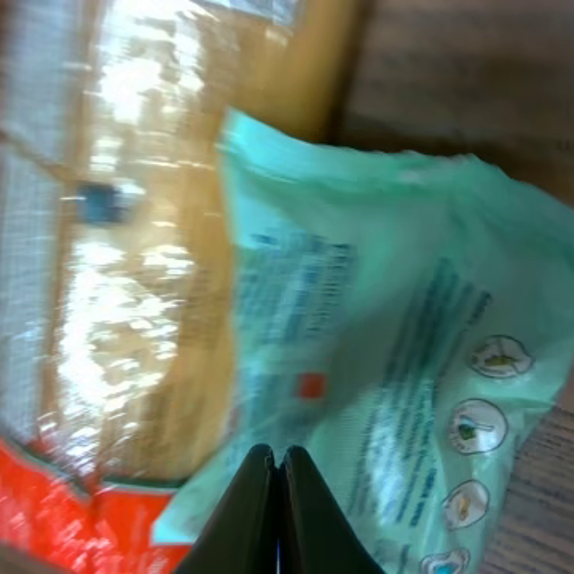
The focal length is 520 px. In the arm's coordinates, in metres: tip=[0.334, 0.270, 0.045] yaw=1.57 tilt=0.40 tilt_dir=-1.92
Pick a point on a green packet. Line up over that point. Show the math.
Green packet: at (431, 281)
Going straight down, the gripper lands at: (291, 448)
Offset right in the picture ≈ 0.023 m
Offset up in the picture ≈ 0.034 m
Picture right, in the arm's axes = (cos(yaw), sin(yaw)) = (cos(1.57), sin(1.57)) = (0.001, 1.000)
Picture up, in the arm's axes = (-sin(yaw), cos(yaw)) = (-1.000, 0.001)
Move = offset right × picture right + offset up × picture up = 0.023 × (0.001, 1.000) + 0.034 × (-1.000, 0.001) = (-0.034, 0.023) m
Target = tip + move = (0.334, 0.270) + (-0.034, 0.023) = (0.300, 0.293) m
Length of the move = √((-0.034)² + 0.023²) = 0.041 m
Lined up before the move (within 0.02 m)? 0.041 ≥ 0.02, so no
